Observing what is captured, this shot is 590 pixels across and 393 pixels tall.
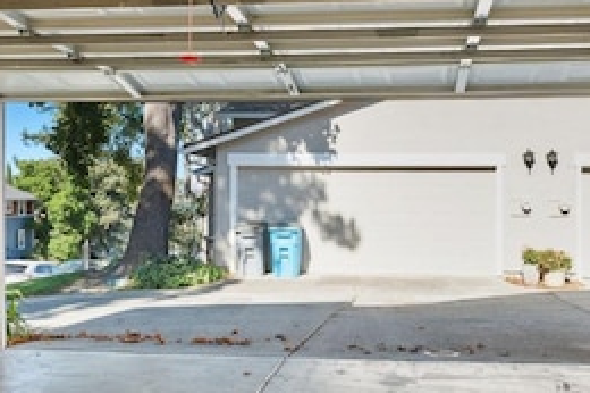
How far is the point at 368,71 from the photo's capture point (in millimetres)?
5291

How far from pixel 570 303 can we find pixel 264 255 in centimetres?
608

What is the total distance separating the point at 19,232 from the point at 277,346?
21929 millimetres

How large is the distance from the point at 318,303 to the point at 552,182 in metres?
5.63

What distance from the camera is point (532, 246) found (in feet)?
40.5

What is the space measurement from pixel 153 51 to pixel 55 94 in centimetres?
186

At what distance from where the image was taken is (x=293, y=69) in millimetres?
5171

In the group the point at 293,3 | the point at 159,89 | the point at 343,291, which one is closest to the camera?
the point at 293,3

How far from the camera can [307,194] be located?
13337 mm

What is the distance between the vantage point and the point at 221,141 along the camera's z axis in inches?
539

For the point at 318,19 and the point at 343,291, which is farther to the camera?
the point at 343,291

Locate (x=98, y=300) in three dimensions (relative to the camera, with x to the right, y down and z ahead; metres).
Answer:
(-3.02, 1.63, 10.58)

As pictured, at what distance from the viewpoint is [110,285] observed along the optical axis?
12.9 metres

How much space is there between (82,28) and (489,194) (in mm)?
9746

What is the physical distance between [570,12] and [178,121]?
11887mm

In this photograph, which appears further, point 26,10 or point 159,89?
point 159,89

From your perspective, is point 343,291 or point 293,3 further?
point 343,291

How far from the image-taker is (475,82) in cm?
528

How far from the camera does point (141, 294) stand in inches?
447

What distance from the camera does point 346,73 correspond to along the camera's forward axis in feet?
17.5

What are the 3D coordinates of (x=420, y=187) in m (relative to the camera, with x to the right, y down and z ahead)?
(2.53, -0.17, 12.95)

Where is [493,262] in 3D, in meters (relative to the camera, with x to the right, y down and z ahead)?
(3.85, 1.27, 12.50)

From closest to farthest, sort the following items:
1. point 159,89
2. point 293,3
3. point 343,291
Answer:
point 293,3, point 159,89, point 343,291
